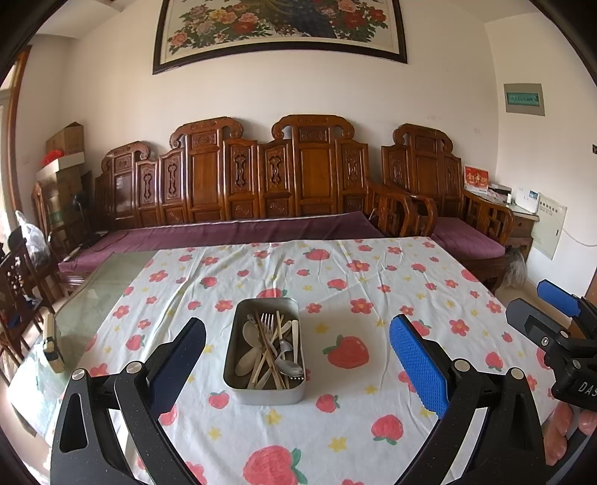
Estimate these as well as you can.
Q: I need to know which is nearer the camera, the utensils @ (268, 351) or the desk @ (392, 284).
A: the utensils
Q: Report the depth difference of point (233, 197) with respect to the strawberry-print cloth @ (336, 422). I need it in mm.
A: 1102 millimetres
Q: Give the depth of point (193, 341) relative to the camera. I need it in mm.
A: 97 millimetres
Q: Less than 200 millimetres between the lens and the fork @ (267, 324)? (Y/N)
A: N
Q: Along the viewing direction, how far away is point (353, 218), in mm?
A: 1331 millimetres
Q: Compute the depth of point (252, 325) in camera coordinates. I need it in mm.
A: 418 millimetres
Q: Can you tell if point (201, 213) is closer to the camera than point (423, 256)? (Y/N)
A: N
